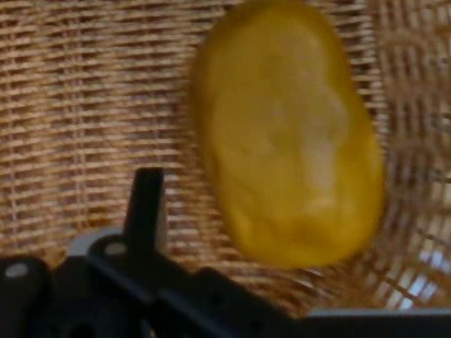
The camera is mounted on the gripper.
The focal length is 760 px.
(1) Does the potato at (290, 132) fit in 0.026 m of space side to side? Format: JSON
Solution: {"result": false}
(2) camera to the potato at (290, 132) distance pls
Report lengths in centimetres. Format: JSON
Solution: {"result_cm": 24.2}
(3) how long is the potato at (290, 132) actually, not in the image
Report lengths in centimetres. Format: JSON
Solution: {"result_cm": 9.1}
